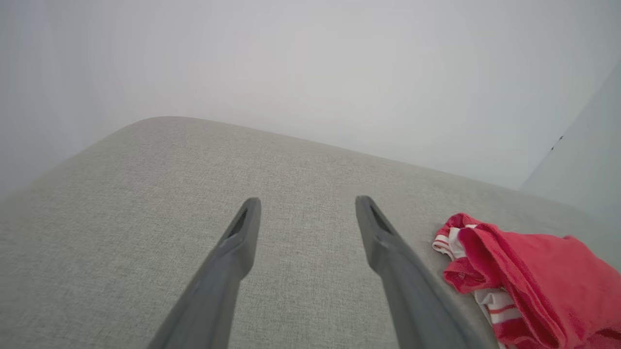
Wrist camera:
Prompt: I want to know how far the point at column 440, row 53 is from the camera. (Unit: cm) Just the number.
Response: 53.5

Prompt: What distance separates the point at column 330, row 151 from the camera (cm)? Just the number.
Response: 43.7

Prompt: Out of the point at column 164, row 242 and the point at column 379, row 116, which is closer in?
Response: point at column 164, row 242

